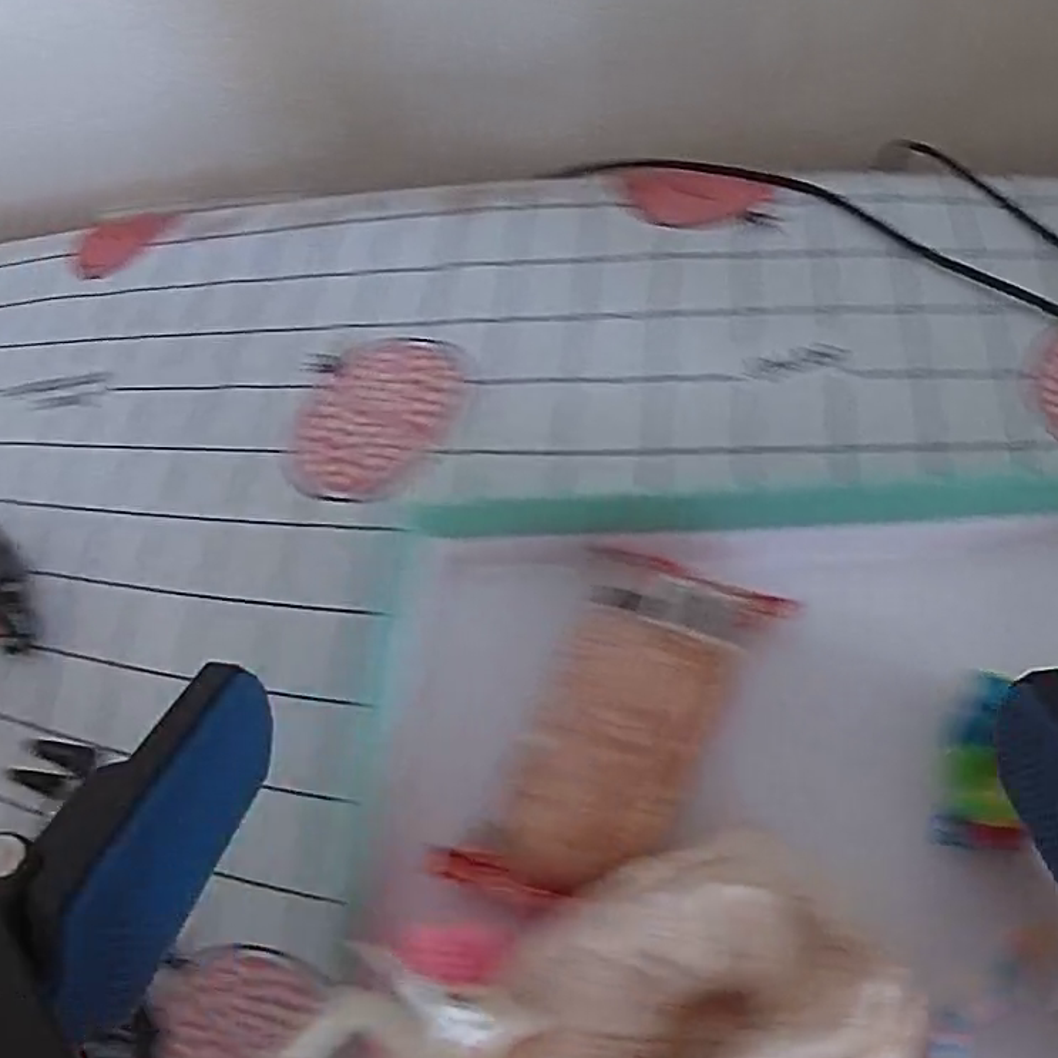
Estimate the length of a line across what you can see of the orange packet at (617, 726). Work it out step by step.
True size ~ 4.0 cm
Opposite edges: (544, 692), (696, 764)
Apparent size = sqrt((696 - 544)**2 + (764 - 692)**2) = 168 px
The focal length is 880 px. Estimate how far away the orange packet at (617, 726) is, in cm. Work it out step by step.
Distance from the camera = focal length * true size / apparent size = 880 * 4.0 / 168 = 21.0 cm
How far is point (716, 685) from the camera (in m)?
0.200
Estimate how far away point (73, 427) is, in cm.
31.2
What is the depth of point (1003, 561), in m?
0.226
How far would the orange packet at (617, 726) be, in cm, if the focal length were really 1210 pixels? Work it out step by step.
Distance from the camera = focal length * true size / apparent size = 1210 * 4.0 / 168 = 28.8 cm
